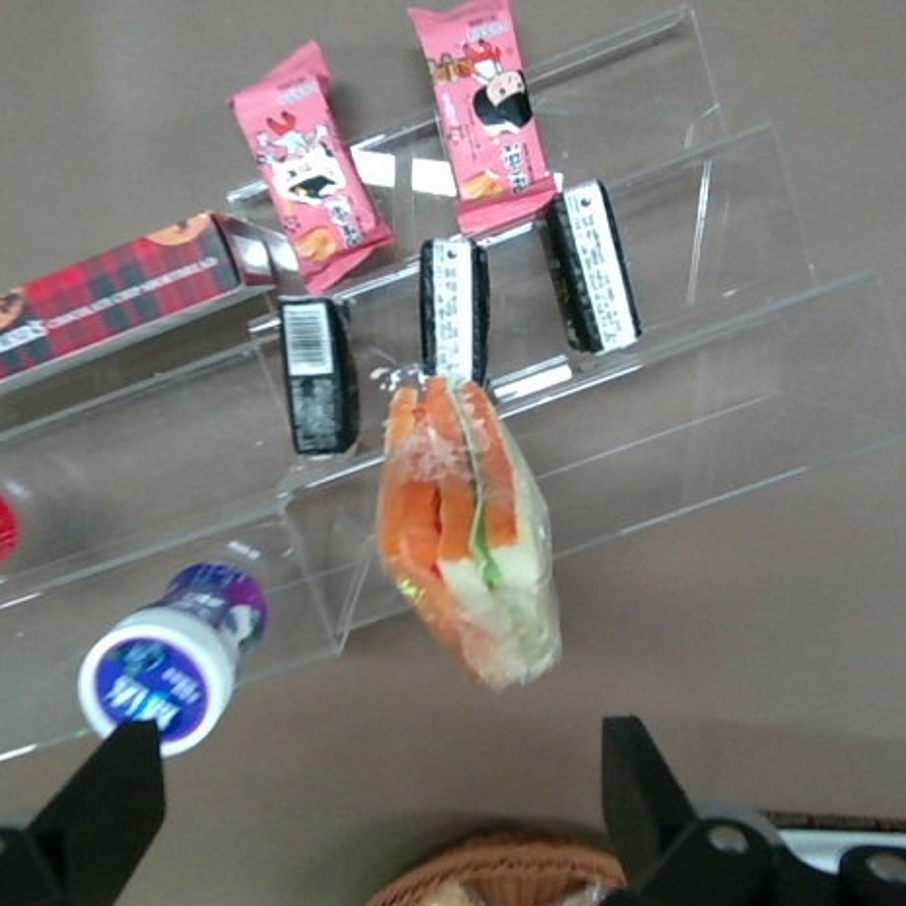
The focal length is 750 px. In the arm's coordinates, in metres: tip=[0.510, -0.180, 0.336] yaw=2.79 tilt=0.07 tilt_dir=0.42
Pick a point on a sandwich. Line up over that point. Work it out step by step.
Sandwich: pixel (469, 537)
Going straight down, the gripper lands at: (424, 568)
Gap right in the image ≈ 0.016 m
Gap up in the image ≈ 0.012 m
Image right, in the arm's axes = (cos(yaw), sin(yaw)) = (cos(2.79), sin(2.79)) = (-0.939, 0.344)
Image up, in the arm's axes = (-sin(yaw), cos(yaw)) = (-0.344, -0.939)
Move = gap right × image right + gap up × image up = 0.016 × (-0.939, 0.344) + 0.012 × (-0.344, -0.939) = (-0.019, -0.006) m
New position = tip + move = (0.510, -0.180) + (-0.019, -0.006) = (0.491, -0.186) m
Distance to move = √((-0.019)² + (-0.006)²) = 0.01992 m
Already lined up (within 0.02 m)? 0.01992 < 0.02, so yes
